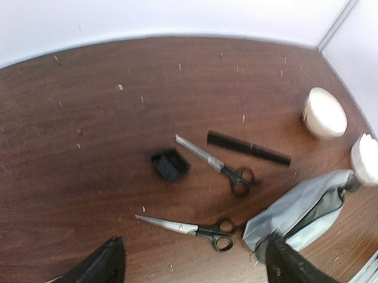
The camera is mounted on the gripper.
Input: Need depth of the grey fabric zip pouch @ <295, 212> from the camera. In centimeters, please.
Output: approximately 21 centimeters
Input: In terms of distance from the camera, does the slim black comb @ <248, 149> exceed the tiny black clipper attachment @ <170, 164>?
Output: yes
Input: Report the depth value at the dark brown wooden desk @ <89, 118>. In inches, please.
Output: approximately 13 inches
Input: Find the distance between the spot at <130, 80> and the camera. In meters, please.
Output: approximately 0.37 meters
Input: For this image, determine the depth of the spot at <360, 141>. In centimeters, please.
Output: approximately 38 centimeters
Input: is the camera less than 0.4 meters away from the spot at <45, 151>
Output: yes
